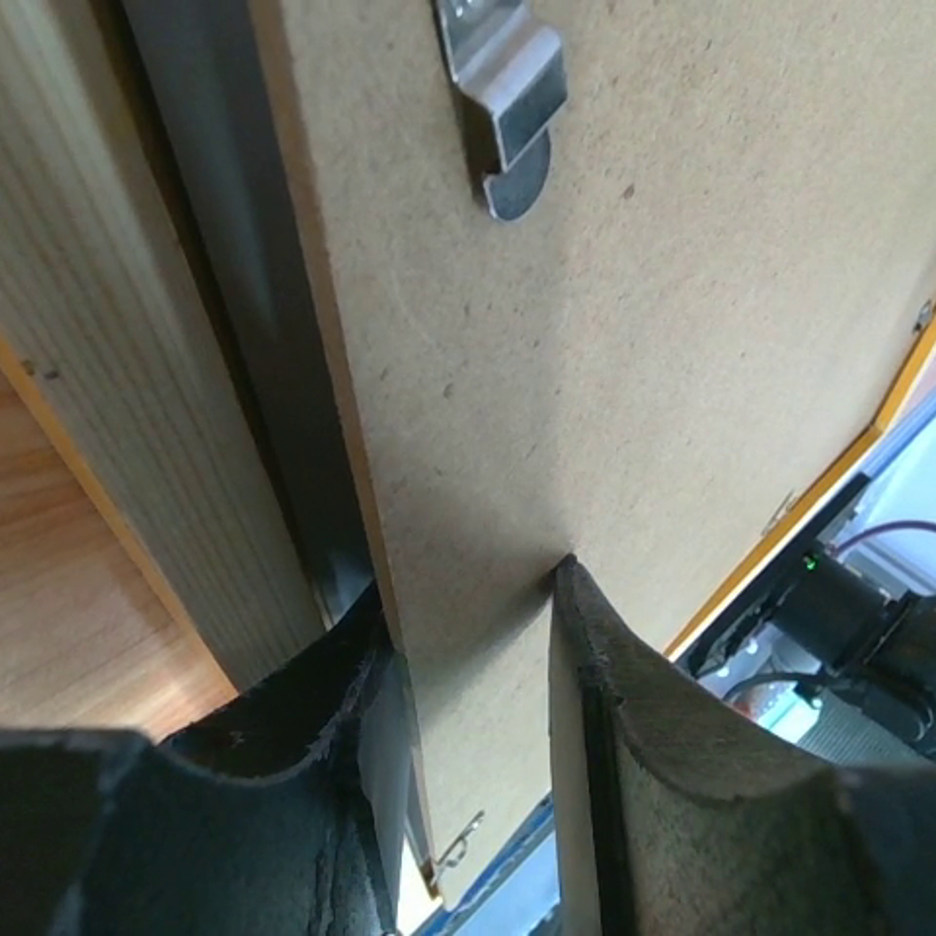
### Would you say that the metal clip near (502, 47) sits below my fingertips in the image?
no

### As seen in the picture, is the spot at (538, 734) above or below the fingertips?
below

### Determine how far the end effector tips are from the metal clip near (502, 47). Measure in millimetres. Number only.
95

